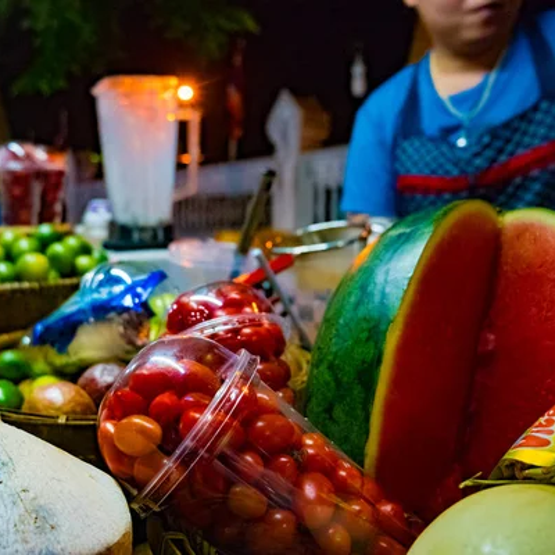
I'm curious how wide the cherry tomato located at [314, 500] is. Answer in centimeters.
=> 2.0
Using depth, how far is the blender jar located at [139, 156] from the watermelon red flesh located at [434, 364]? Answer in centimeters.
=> 67.3
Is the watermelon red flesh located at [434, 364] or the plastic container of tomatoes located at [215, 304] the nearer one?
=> watermelon red flesh
